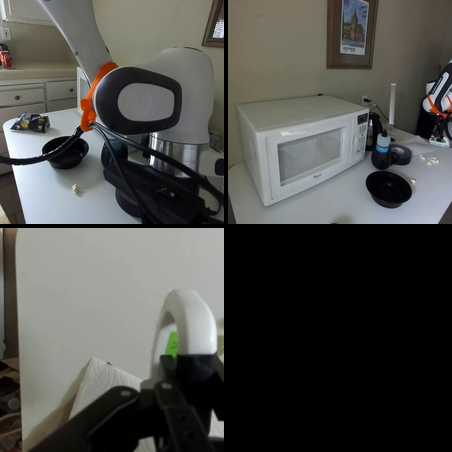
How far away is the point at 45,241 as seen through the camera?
31.1 cm

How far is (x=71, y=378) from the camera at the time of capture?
1.070ft

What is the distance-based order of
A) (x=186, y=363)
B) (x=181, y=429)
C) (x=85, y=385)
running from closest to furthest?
(x=181, y=429) < (x=186, y=363) < (x=85, y=385)

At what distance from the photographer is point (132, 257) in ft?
0.925

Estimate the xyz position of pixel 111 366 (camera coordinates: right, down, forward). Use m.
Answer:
(-0.001, 0.029, 0.307)

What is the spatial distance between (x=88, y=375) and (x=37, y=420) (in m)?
0.094

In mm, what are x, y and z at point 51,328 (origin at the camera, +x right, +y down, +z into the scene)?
(-68, -12, 325)

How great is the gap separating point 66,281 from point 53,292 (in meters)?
0.020

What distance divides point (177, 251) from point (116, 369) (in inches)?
5.31

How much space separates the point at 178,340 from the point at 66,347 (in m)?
0.196

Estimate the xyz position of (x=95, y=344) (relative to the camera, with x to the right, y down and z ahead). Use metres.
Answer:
(-0.017, 0.005, 0.310)

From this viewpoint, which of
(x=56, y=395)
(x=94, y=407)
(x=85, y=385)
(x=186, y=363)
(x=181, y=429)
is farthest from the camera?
(x=56, y=395)

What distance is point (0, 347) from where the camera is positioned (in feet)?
3.746

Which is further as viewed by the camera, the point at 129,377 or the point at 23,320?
the point at 23,320

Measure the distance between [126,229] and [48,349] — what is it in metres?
0.155

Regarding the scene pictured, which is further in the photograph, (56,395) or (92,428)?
(56,395)

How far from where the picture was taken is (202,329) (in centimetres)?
14.1

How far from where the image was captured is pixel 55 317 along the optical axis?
1.053 feet

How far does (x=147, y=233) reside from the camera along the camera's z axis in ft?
0.896

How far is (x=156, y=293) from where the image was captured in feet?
0.916

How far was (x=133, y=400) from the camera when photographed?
0.380ft

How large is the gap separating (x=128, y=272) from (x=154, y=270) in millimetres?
27
